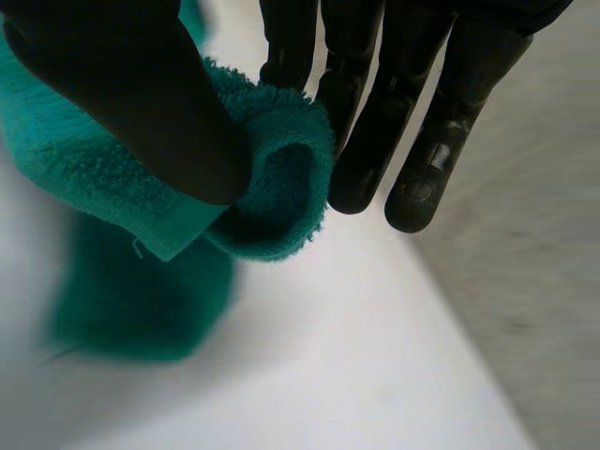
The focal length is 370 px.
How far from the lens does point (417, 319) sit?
0.463 meters

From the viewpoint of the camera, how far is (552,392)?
19.84 inches

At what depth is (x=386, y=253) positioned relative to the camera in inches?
20.37

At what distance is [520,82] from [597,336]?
14.94 inches

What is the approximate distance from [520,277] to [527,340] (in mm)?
90

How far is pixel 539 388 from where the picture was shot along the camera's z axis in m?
0.513

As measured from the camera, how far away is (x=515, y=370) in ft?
1.746

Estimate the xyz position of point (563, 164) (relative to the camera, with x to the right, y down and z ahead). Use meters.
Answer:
(0.383, -0.082, 0.524)

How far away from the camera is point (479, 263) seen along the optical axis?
0.575 m

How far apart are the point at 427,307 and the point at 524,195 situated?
0.747 ft

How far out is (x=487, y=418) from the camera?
0.446m

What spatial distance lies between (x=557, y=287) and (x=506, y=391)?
168mm

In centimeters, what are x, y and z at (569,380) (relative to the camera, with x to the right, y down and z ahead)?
(36.9, 21.4, 49.5)

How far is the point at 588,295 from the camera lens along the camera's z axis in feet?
1.618

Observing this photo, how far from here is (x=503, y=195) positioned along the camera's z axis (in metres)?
0.566

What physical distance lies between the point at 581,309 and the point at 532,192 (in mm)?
174

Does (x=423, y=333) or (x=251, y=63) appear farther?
(x=251, y=63)

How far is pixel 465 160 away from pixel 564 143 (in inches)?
5.28

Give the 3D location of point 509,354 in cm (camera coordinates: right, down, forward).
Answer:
(31.3, 19.5, 53.8)
